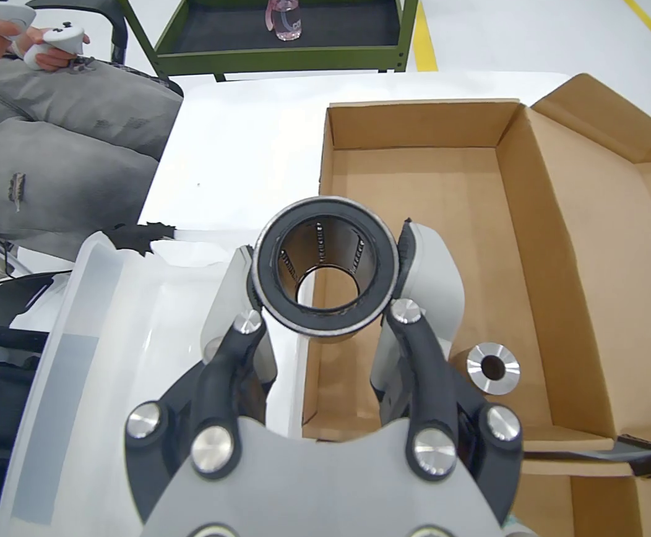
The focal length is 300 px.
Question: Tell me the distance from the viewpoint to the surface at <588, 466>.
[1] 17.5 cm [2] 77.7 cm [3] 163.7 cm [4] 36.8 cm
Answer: 1

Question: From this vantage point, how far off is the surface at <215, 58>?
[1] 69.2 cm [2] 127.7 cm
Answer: 1

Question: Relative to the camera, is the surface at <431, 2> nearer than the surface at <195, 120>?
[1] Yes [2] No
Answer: 2

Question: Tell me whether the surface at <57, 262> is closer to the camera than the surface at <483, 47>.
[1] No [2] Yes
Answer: 2

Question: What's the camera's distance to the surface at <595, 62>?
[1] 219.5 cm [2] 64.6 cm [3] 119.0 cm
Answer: 3

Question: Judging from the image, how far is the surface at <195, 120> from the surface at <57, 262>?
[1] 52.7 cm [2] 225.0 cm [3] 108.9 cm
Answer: 1

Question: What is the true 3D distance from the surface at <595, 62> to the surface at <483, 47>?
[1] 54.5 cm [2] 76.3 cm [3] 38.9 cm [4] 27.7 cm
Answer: 1

